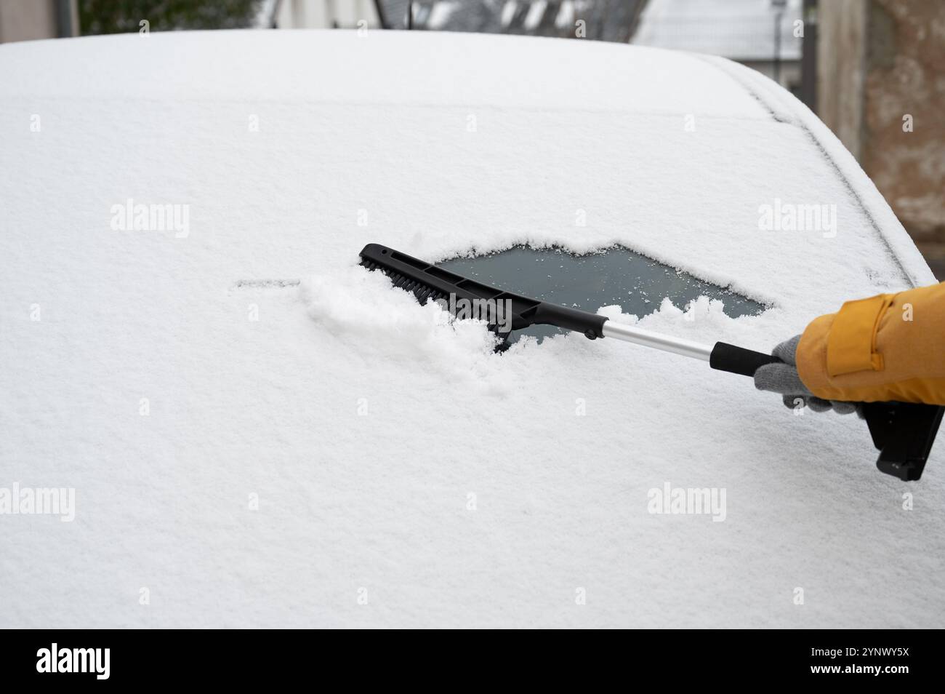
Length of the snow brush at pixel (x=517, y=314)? 2.0 feet
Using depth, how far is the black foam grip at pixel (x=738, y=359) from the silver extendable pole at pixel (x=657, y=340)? 0.3 feet
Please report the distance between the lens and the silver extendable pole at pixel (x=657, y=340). 4.5 feet
